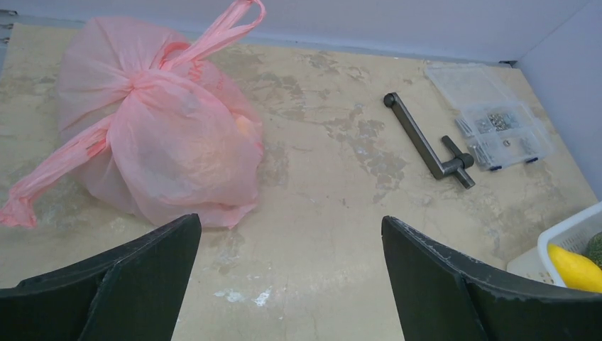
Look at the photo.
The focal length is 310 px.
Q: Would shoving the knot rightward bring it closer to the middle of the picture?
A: Yes
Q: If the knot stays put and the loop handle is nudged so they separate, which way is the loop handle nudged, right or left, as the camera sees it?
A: Right
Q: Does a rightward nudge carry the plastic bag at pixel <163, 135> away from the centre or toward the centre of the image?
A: Toward the centre
